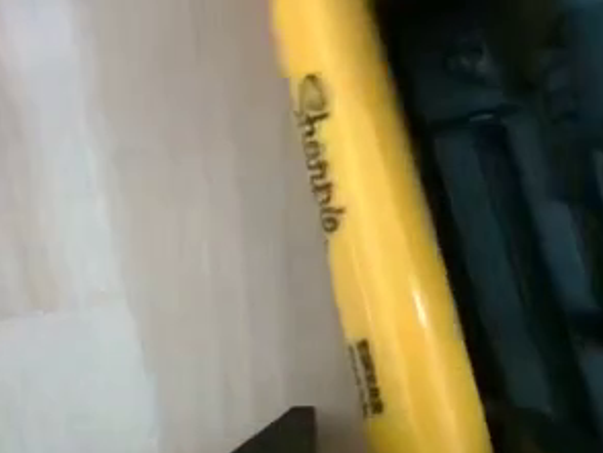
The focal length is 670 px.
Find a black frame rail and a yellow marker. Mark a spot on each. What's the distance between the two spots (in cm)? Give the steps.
Black frame rail: pixel (528, 255), depth ≈ 11.5 cm
Yellow marker: pixel (382, 255), depth ≈ 10.8 cm
Offset in the image plane ≈ 2.6 cm
Depth offset = 11.5 - 10.8 = 0.7 cm
Distance = √(offset in the image plane² + depth offset²) = √(2.6² + 0.7²) = 2.7 cm
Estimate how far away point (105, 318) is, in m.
0.128
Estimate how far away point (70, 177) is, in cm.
13.3
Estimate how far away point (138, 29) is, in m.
0.139
